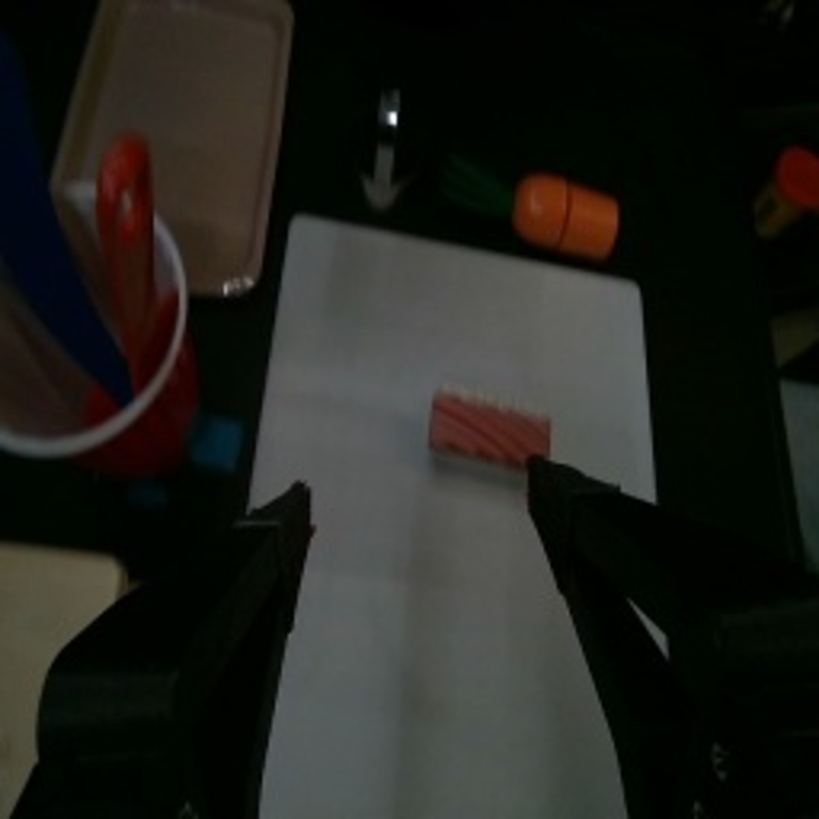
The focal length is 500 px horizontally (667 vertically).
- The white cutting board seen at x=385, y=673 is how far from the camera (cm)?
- 29.4 centimeters
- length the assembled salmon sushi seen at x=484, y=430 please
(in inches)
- 2.9 inches
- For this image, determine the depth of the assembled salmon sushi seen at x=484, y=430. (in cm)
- 29.8 centimeters
